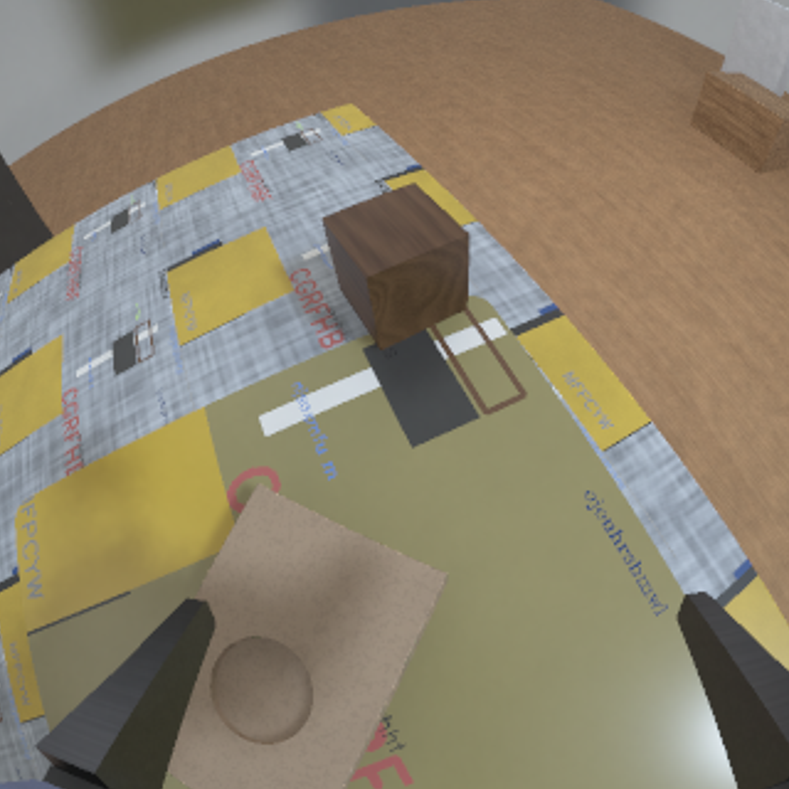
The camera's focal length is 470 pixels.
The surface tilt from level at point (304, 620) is 0°.
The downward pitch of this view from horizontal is 58°.
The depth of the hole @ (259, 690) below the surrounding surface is 0.6 cm.
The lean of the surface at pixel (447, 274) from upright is 0°.
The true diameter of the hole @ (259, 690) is 4.6 cm.
